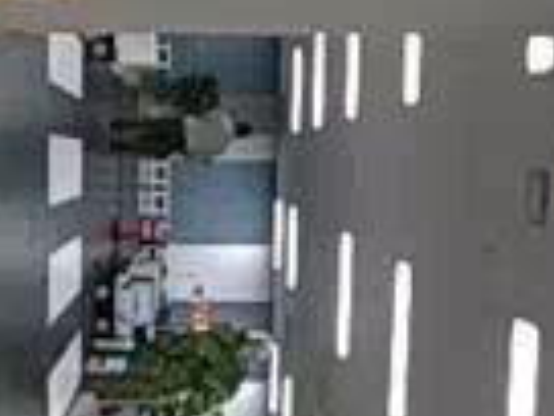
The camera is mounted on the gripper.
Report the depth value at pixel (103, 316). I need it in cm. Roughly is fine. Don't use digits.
Nine hundred seventy-seven centimetres
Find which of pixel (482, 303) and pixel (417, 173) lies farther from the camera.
Pixel (417, 173)
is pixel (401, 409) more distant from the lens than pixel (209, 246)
No
